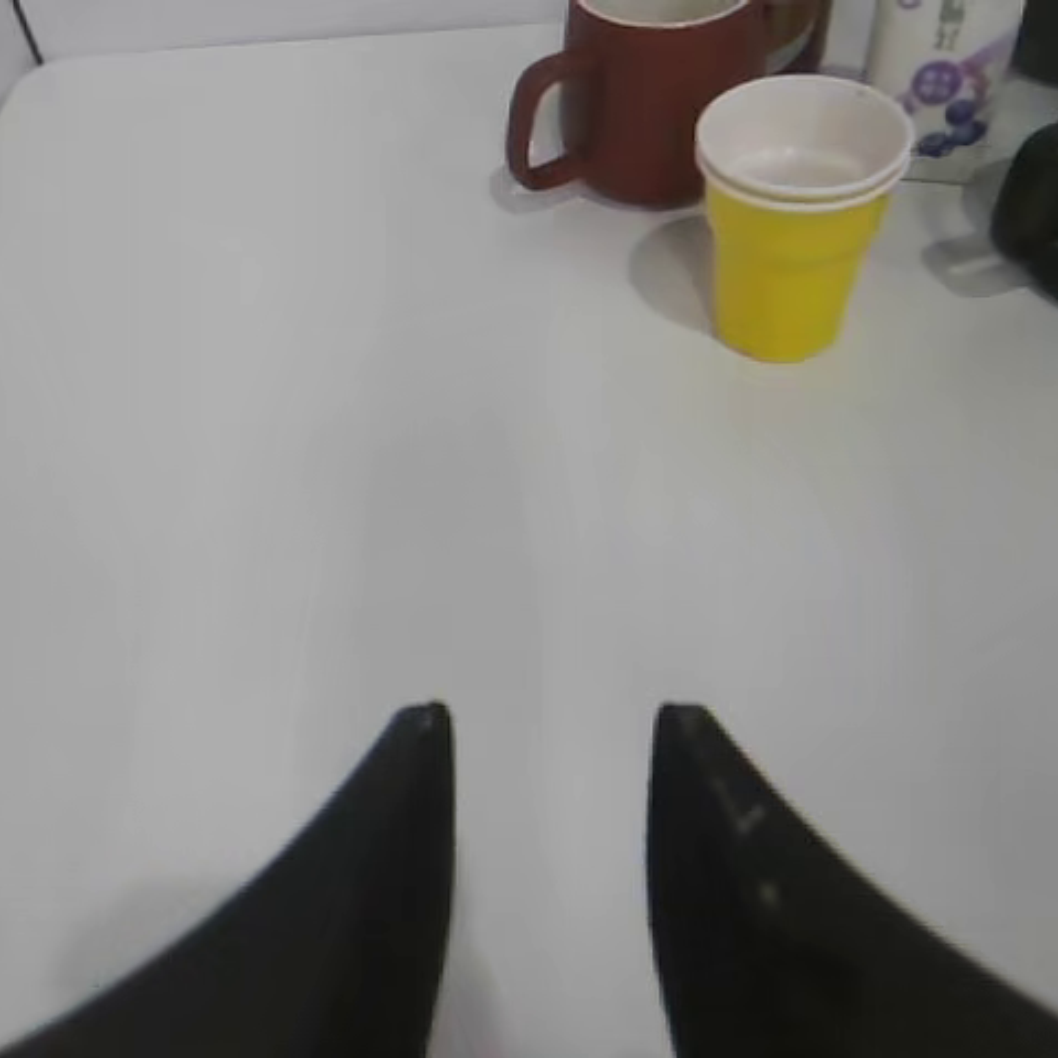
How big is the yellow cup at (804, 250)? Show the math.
Actual span ≈ 10.1 cm
Endpoints: (804, 76), (804, 358)
Span in the image = 358 − 76 = 282 px
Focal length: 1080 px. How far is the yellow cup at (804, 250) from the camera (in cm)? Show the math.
Depth = focal length × actual span / span in the image = 1080 × 10.1 / 282 = 38.7 cm
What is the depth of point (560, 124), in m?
0.490
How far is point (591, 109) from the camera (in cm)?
46.2
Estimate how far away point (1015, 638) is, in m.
0.326
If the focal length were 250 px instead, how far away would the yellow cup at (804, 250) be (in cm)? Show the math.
Depth = focal length × actual span / span in the image = 250 × 10.1 / 282 = 9.0 cm
